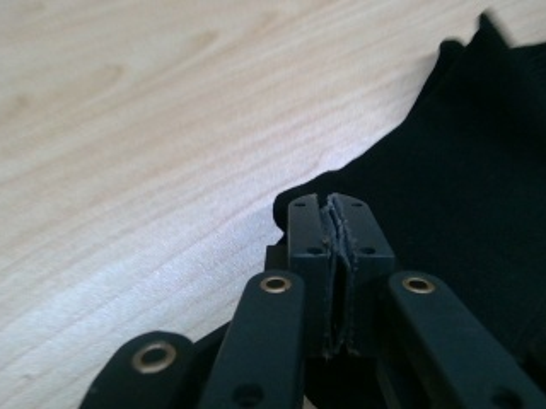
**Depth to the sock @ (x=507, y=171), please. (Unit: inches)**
5.6

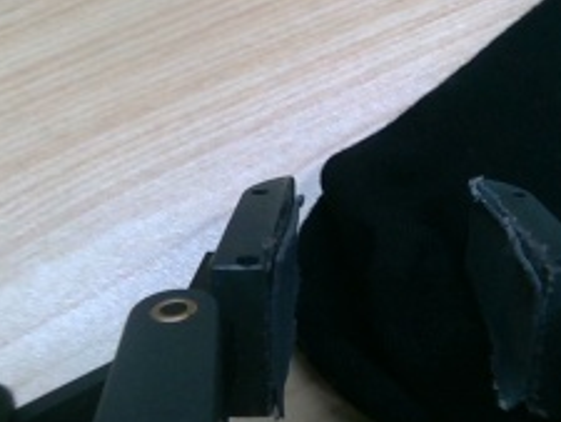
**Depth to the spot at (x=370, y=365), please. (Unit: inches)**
3.5

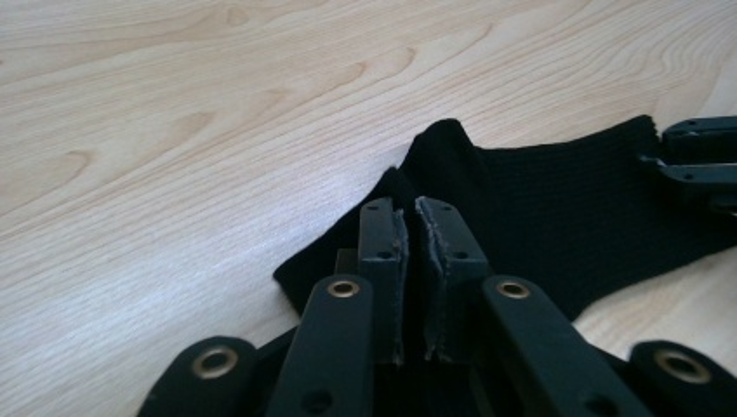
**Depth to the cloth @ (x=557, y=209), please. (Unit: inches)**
6.7

